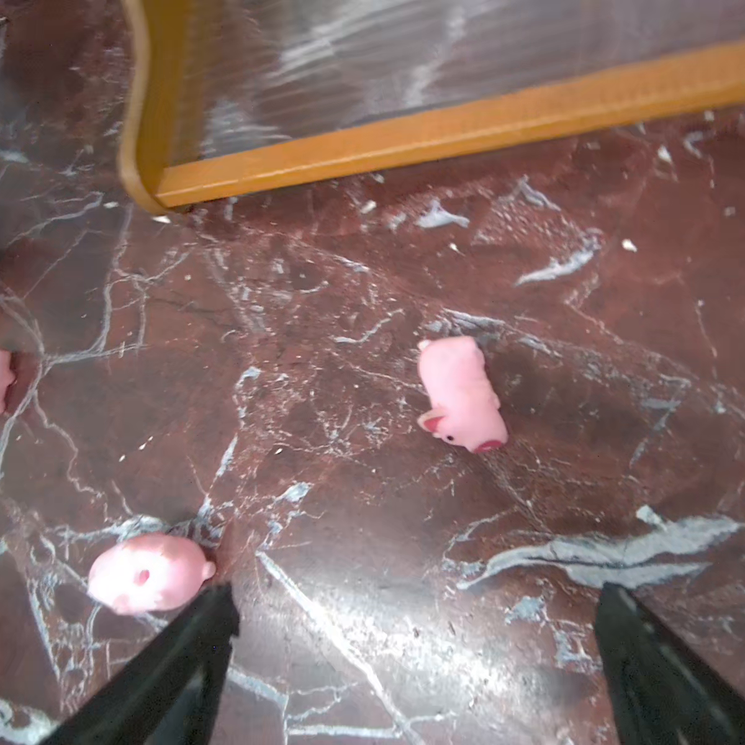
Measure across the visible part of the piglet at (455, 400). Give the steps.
Physical span ≈ 4.2 cm
Edges: (440, 339), (468, 449)
Span in pixels = sqrt((468 - 440)^2 + (449 - 339)^2) = 114 px
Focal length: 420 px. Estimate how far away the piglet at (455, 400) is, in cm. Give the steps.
Distance from the camera = focal length * physical span / span in pixels = 420 * 4.2 / 114 = 15.5 cm
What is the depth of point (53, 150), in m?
0.313
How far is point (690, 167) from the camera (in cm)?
17.4
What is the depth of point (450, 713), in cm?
16.4
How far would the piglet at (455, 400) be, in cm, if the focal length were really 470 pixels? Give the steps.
Distance from the camera = focal length * physical span / span in pixels = 470 * 4.2 / 114 = 17.3 cm
